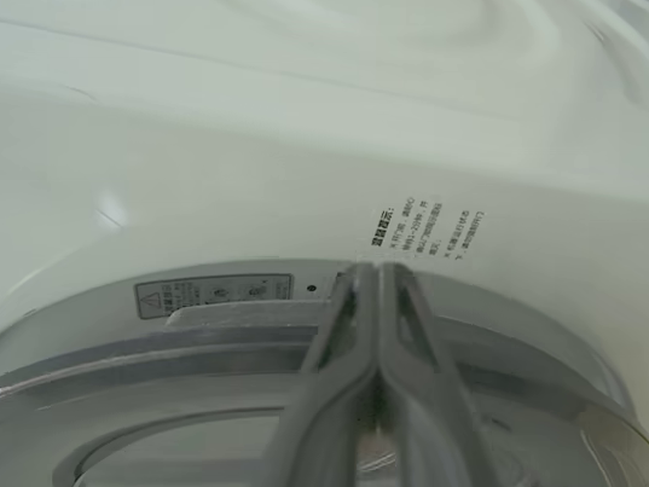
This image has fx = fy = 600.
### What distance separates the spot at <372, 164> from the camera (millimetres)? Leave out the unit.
221

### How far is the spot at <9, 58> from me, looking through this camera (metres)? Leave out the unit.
0.204

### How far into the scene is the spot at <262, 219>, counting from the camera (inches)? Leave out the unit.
9.4

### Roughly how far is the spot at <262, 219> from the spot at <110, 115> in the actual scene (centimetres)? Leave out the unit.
6.8

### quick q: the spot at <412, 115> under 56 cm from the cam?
yes

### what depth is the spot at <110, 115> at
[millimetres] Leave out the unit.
206

